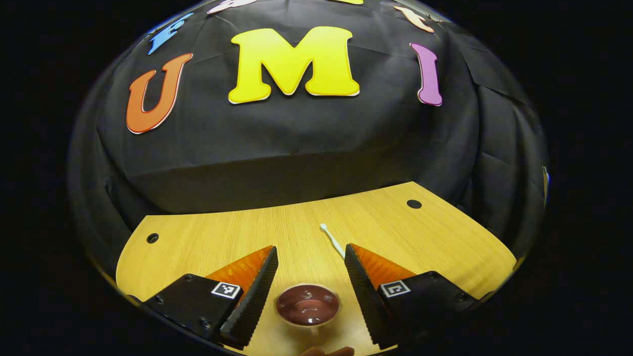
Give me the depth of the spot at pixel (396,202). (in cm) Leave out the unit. 42.9
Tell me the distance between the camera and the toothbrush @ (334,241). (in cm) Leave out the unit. 29.9
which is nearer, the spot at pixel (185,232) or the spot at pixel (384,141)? spot at pixel (185,232)
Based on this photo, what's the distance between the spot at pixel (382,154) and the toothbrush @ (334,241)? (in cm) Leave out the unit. 32.1
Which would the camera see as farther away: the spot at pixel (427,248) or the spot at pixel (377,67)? spot at pixel (377,67)
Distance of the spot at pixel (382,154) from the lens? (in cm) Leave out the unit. 45.6
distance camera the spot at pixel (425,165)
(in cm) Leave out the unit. 50.1
